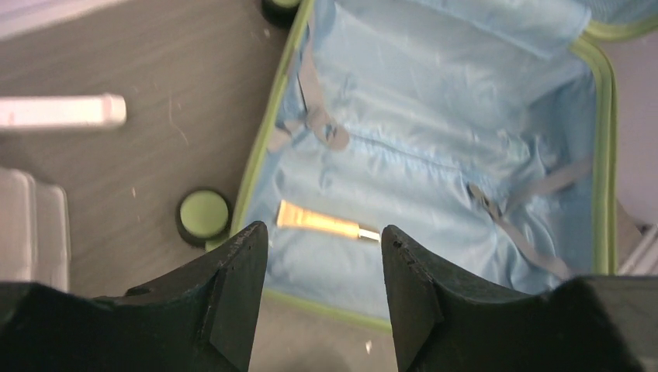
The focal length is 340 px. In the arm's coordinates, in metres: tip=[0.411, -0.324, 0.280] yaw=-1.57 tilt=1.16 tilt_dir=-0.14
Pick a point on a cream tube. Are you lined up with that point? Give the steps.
Cream tube: pixel (298, 217)
Going straight down, the gripper lands at: (260, 260)
Error right in the picture: about 0.039 m
Error up in the picture: about 0.049 m
Picture right, in the arm's axes = (cos(yaw), sin(yaw)) = (cos(-1.57), sin(-1.57)) = (0.001, -1.000)
Picture up, in the arm's axes = (-sin(yaw), cos(yaw)) = (1.000, 0.001)
Move = error right * picture right + error up * picture up = 0.039 * (0.001, -1.000) + 0.049 * (1.000, 0.001) = (0.049, -0.039) m
Goal = tip + move = (0.411, -0.324) + (0.049, -0.039) = (0.460, -0.363) m
Length of the move = sqrt(0.049^2 + (-0.039)^2) = 0.063 m
Lined up (within 0.02 m)? 0.063 >= 0.02, so no
